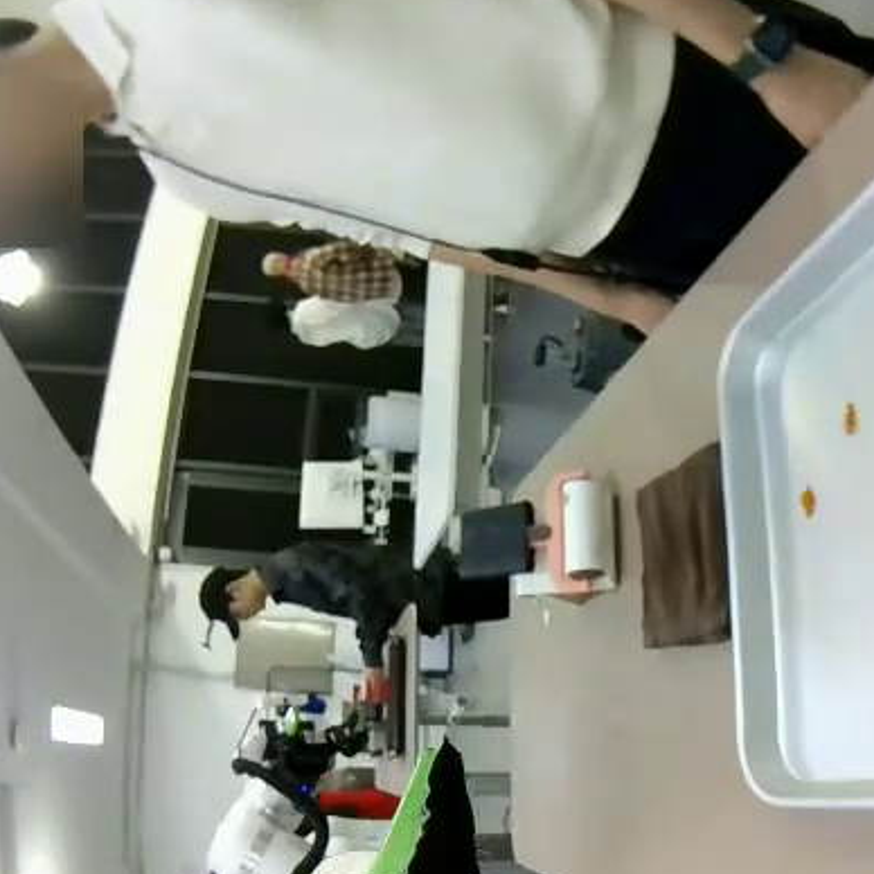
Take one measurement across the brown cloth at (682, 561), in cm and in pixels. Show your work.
True size ~ 15.8 cm
Edge pixels: (678, 467), (687, 644)
Size in the image = sqrt((687 - 678)**2 + (644 - 467)**2) = 177 px
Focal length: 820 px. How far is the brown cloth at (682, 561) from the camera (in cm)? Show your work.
Distance from the camera = focal length * true size / size in the image = 820 * 15.8 / 177 = 73.2 cm
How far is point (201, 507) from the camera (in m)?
6.130
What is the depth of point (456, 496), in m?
2.051
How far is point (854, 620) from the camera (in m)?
0.475
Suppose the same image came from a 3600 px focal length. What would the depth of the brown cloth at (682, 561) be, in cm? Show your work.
Distance from the camera = focal length * true size / size in the image = 3600 * 15.8 / 177 = 321.4 cm
